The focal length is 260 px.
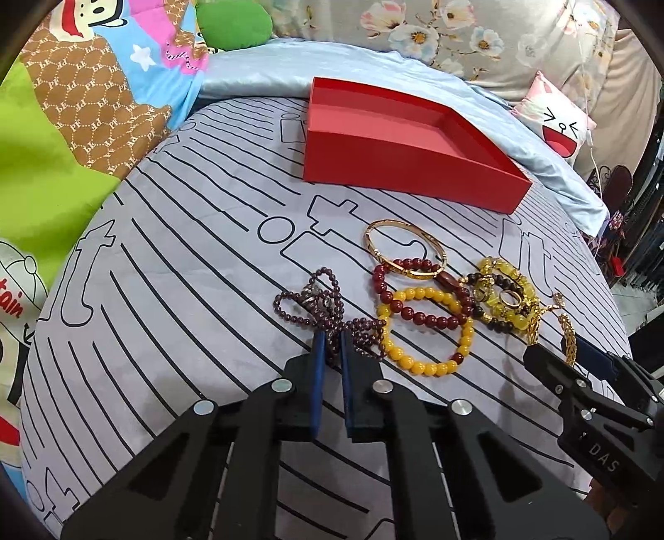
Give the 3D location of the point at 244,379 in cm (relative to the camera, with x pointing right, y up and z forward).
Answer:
(-4.3, -5.4, 11.4)

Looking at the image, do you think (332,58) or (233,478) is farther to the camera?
(332,58)

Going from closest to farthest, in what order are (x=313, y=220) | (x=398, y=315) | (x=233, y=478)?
(x=233, y=478)
(x=398, y=315)
(x=313, y=220)

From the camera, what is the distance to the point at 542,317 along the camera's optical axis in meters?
0.165

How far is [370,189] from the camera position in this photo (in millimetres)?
216

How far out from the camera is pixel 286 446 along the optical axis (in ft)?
0.318

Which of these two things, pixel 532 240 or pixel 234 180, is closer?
pixel 234 180

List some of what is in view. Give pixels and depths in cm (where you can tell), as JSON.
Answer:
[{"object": "dark red bead bracelet", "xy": [419, 318]}, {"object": "colourful cartoon quilt", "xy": [84, 104]}, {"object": "thin gold bangle", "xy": [404, 249]}, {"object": "empty red box", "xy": [398, 166], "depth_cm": 19.7}, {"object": "purple bead strand", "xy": [315, 301]}]

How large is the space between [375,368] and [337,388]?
0.038 meters

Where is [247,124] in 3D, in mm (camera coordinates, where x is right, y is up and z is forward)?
(-107, 185, 274)

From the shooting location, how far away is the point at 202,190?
0.612 ft

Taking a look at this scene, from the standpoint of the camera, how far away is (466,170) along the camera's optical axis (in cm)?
19.7

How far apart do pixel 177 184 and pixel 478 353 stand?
10.61 inches

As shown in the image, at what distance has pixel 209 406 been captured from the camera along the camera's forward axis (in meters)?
0.064

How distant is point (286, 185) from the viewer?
20.5cm

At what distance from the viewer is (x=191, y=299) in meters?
0.132

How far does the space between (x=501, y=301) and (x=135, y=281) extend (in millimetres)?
260

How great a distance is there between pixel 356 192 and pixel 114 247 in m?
0.203
